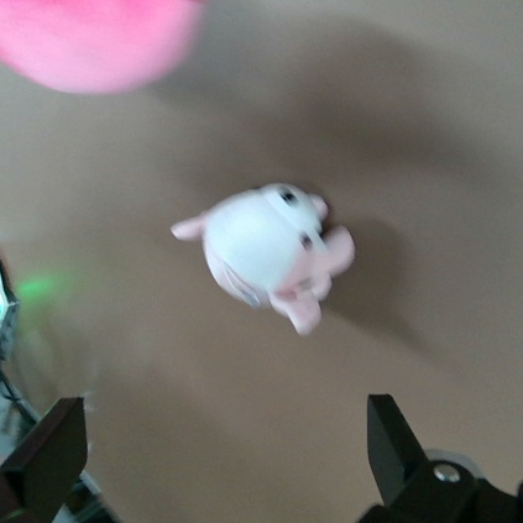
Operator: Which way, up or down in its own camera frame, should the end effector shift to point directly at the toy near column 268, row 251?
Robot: Up.
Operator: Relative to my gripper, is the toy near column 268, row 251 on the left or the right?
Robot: Right.
